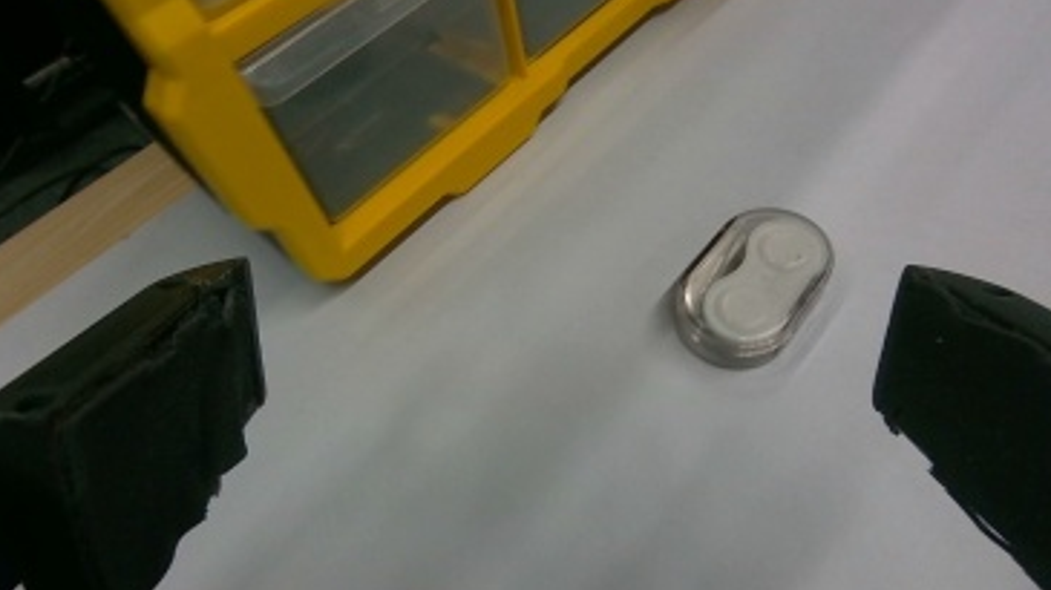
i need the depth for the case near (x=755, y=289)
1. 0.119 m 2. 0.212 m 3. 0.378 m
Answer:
2
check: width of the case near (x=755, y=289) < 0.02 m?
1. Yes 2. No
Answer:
2
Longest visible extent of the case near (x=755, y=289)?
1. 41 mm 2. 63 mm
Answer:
2
